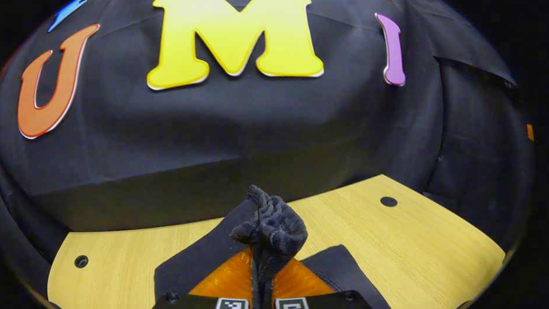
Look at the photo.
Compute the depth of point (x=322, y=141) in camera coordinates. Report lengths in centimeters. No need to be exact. 43 cm
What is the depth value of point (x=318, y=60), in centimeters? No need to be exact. 36 cm
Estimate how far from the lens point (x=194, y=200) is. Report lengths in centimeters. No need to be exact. 37 cm
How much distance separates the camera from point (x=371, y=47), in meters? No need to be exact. 0.38 m
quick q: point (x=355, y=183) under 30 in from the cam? yes
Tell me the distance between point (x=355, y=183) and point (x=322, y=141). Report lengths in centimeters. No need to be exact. 23 cm
